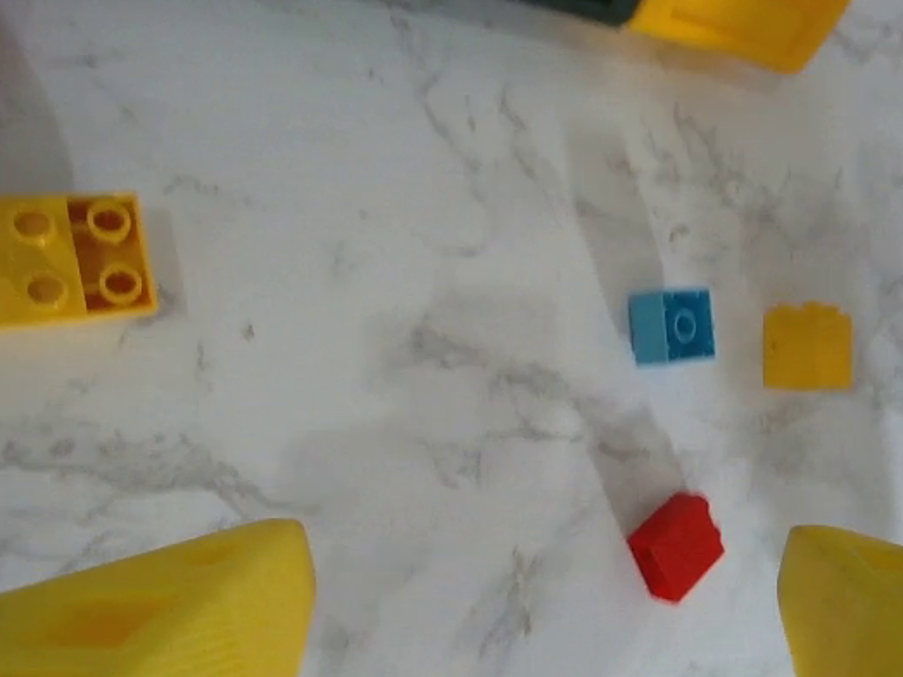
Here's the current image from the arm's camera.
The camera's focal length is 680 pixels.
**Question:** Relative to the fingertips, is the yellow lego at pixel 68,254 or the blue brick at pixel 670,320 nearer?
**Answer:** the yellow lego

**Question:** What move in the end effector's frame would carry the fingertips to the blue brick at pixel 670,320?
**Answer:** right: 5.2 cm, then down: 6.0 cm, then forward: 19.2 cm

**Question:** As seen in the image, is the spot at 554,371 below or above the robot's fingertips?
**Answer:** above

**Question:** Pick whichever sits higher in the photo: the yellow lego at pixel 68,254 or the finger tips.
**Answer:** the yellow lego at pixel 68,254

